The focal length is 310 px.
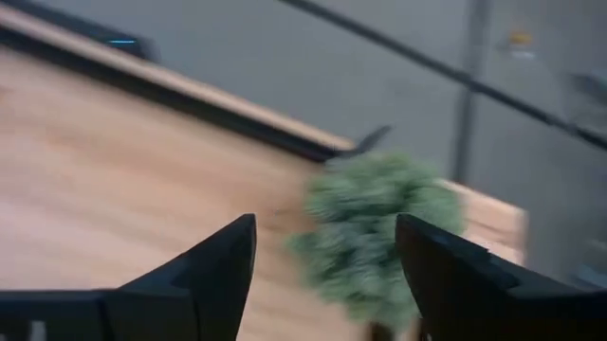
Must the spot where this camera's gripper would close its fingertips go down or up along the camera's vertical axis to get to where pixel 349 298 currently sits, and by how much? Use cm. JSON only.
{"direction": "down", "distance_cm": 11.1}

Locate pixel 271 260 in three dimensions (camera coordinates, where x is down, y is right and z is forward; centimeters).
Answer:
(9.3, -3.1, 32.3)

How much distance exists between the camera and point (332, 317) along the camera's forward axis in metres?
0.33

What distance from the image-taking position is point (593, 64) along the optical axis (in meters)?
2.14

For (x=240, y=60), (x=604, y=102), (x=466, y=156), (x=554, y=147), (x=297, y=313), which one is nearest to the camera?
(x=297, y=313)

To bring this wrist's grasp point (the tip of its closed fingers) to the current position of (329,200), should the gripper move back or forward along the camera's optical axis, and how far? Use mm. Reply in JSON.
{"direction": "forward", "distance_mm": 219}

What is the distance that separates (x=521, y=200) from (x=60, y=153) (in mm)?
1967

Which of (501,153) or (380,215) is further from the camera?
(501,153)

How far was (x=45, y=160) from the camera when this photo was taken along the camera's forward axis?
0.29m

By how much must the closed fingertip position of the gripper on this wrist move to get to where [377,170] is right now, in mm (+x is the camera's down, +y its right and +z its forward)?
(-21, 71, 224)

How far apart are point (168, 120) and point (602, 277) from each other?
90.77 inches

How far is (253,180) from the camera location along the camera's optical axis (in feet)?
1.11

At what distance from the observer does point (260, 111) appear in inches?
14.27

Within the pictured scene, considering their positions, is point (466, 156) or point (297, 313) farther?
point (466, 156)

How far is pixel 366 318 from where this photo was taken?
322mm

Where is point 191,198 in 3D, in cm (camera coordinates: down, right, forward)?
(2.6, -11.3, 31.5)

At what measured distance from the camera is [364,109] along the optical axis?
1.51m

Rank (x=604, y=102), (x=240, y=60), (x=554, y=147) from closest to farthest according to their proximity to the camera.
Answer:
(x=240, y=60)
(x=554, y=147)
(x=604, y=102)

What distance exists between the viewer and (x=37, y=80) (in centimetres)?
30.1

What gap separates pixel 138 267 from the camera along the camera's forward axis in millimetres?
286

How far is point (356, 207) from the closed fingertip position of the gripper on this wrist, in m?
0.22

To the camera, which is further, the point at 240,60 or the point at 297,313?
the point at 240,60

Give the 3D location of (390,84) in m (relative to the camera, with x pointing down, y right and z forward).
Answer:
(-0.456, 0.458, 1.592)

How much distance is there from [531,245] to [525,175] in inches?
15.22

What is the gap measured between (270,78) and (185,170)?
114.9 cm

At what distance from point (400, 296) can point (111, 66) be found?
390 mm

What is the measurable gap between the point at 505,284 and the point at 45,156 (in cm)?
36.3
